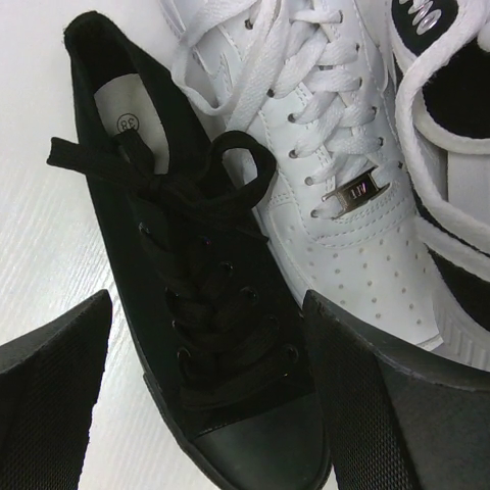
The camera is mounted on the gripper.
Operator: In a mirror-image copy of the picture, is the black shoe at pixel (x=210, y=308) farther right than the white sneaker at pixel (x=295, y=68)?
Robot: yes
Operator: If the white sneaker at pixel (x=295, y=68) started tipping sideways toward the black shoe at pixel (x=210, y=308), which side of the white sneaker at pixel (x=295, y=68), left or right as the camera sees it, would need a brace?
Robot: left
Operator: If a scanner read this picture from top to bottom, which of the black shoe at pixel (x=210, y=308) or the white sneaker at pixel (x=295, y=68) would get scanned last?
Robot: the black shoe
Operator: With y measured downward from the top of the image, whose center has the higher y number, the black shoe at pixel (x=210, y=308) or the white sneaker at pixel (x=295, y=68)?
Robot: the black shoe
